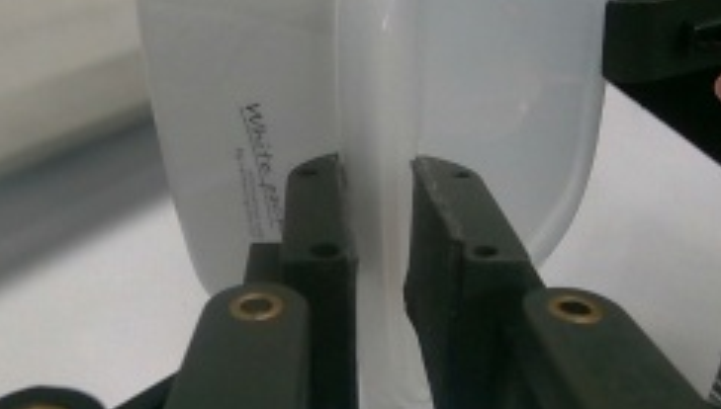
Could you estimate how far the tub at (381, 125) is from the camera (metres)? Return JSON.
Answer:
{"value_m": 0.11}
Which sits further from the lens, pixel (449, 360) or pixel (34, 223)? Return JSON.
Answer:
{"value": "pixel (34, 223)"}
